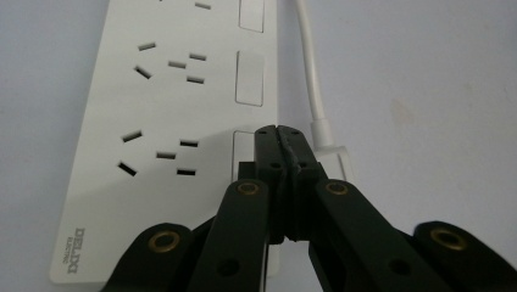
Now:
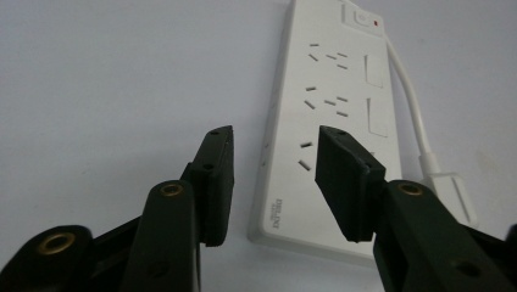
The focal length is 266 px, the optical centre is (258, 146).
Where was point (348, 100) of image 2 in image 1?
[207, 57]
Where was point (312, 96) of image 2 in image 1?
[149, 58]
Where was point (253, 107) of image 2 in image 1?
[77, 80]
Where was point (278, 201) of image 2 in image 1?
[79, 231]
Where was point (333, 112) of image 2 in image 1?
[181, 79]
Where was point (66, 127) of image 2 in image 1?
out of view
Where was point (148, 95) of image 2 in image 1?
out of view
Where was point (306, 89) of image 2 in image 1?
[140, 48]
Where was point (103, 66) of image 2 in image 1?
out of view
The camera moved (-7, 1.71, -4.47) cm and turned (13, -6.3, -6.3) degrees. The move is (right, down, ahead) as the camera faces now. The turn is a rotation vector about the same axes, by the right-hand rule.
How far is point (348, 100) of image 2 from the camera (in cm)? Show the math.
Same point in image 1: (207, 57)
Lens distortion: small
Corrected for the turn = (207, 57) rotated by (-13, 6.3, 6.3) degrees = (245, 118)
Parallax in x = 245 - 348 = -103 px
Pixels from centre = 245 - 258 = -13 px
Depth = (focal length * move right - pixels from centre * move ahead) / parallax = (266 * (-7) - (-13) * (-4.47)) / (-103) = (-1862 - 58.11) / (-103) = -1920.11 / (-103) = 18.6 cm
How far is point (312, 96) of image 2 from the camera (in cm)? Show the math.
Same point in image 1: (149, 58)
Lens distortion: small
Corrected for the turn = (149, 58) rotated by (-13, 6.3, 6.3) degrees = (192, 114)
Parallax in x = 192 - 312 = -120 px
Pixels from centre = 192 - 258 = -66 px
Depth = (focal length * move right - pixels from centre * move ahead) / parallax = (266 * (-7) - (-66) * (-4.47)) / (-120) = (-1862 - 295.02) / (-120) = -2157.02 / (-120) = 18.0 cm
